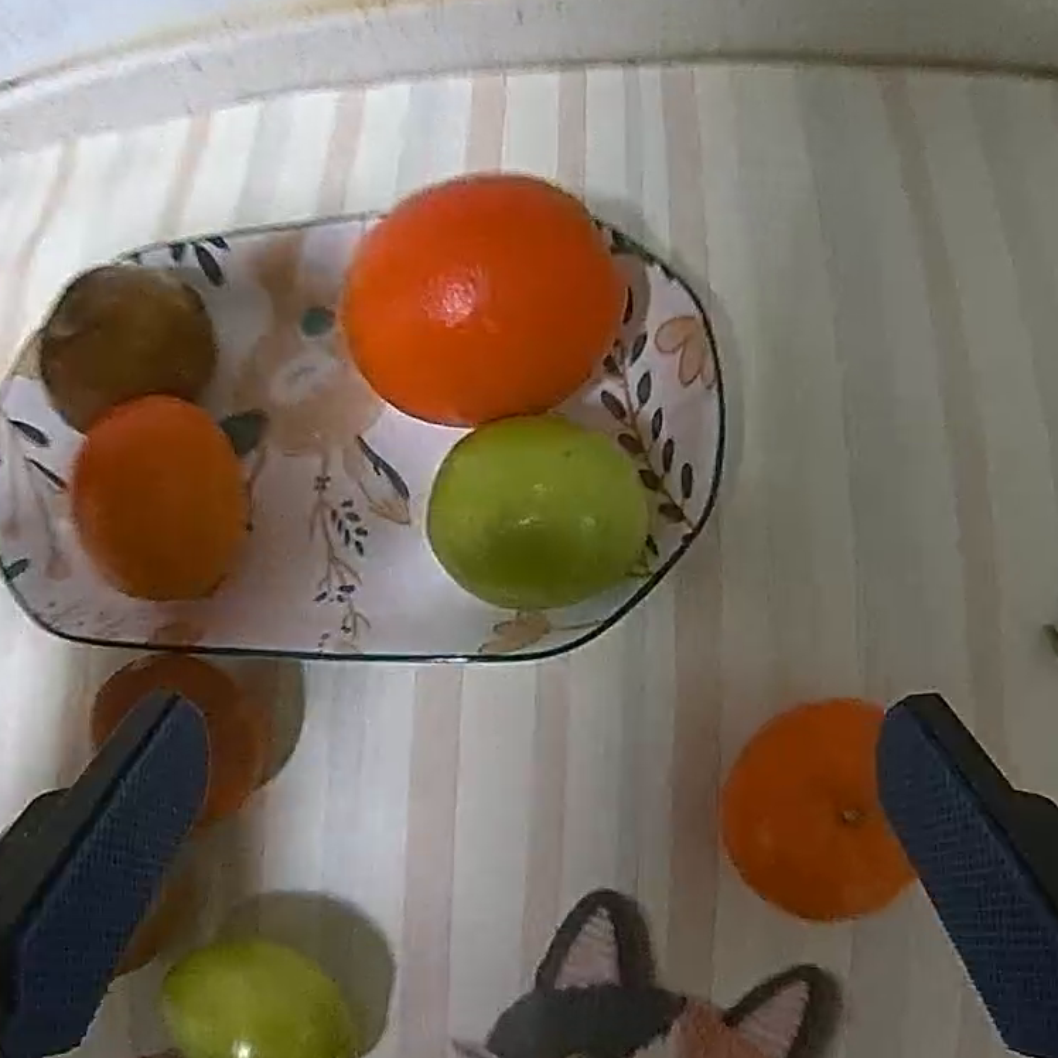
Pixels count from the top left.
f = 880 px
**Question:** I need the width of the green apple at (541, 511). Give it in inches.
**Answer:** My estimate is 2.5 inches.

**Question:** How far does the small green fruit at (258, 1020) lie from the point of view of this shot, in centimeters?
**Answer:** The camera is 20.0 centimeters from the small green fruit at (258, 1020).

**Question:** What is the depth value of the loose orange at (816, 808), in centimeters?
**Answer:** 20.3 centimeters.

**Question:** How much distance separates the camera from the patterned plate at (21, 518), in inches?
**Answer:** That's 11.7 inches.

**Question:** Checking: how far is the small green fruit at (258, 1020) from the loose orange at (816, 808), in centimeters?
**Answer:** About 16.5 centimeters, straight-line.

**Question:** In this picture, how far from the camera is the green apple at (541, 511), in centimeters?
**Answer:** Approximately 23.1 centimeters.

